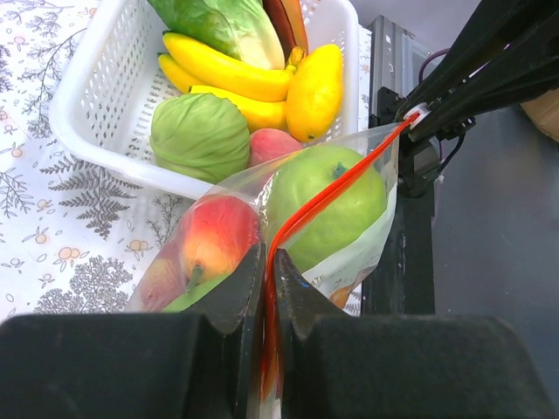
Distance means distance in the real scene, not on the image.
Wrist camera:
- direct distance the spot at pixel <84, 79>–the spot at pixel <134, 275>: 17.5 cm.
- distant one of the spot at pixel <430, 177>, the spot at pixel <472, 401>: The spot at pixel <430, 177>.
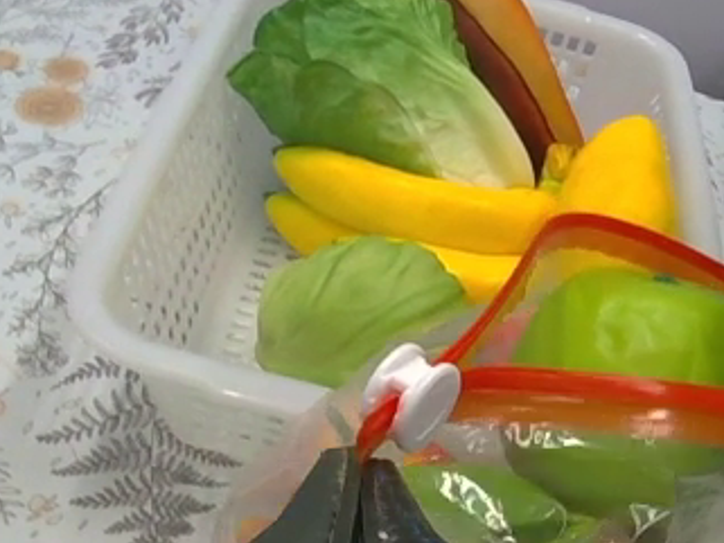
- direct distance the spot at pixel <519, 406>–the spot at pixel <213, 377>: 17.6 cm.
- distant one of the spot at pixel <519, 192>, the spot at pixel <704, 282>: The spot at pixel <519, 192>.
